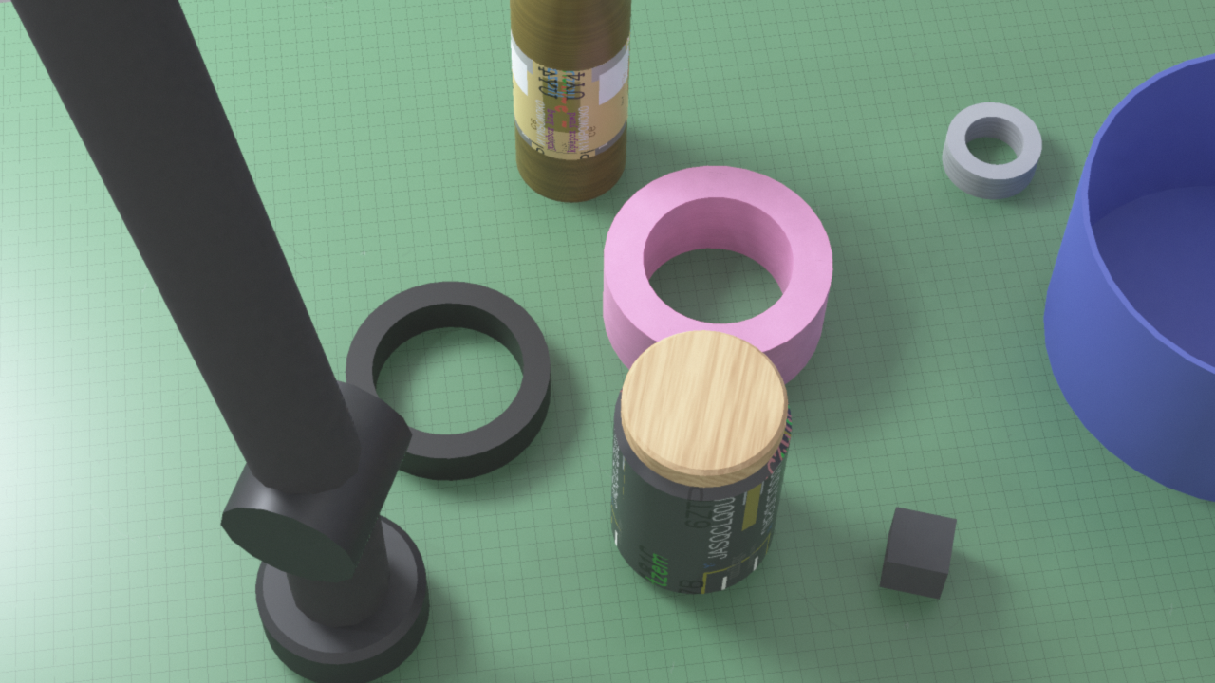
The distance between the lens and the cube @ [918, 553] is 1051 millimeters.
The distance between the lens and the spot at [398, 629] is 1023 millimeters.
Along the camera's viewing axis, the jar @ [699, 461] is 965 millimeters out.
The distance from the camera to the spot at [672, 673] is 1050 millimeters.
